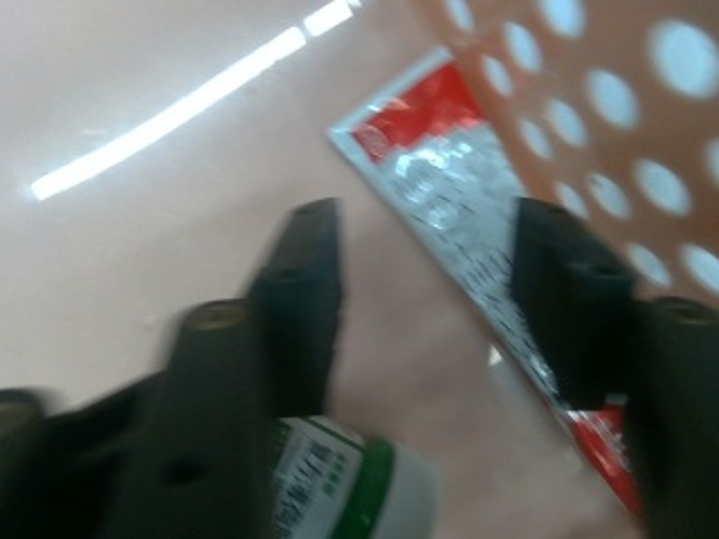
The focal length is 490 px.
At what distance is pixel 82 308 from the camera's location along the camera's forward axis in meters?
0.126

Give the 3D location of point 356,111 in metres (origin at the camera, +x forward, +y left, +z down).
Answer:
(0.118, 0.001, -0.038)

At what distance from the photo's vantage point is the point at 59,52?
12.0 centimetres

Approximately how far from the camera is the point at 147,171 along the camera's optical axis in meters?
0.122

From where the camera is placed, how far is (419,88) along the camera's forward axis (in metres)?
0.116

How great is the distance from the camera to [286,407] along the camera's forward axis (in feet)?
0.269

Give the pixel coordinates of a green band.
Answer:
[365, 490]

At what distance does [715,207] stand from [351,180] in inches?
3.09

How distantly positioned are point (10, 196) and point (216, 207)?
0.160 ft

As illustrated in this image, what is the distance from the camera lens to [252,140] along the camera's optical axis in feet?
0.395

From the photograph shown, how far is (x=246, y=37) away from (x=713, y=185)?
10.3 cm

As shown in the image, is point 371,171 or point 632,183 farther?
point 371,171

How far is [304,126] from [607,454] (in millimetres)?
113

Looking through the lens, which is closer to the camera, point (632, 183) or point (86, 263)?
point (632, 183)

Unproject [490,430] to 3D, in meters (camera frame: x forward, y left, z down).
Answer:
(0.126, -0.035, 0.043)

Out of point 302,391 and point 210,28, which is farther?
point 210,28

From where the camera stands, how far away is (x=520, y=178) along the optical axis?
4.61 inches

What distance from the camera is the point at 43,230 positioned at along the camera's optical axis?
125 millimetres
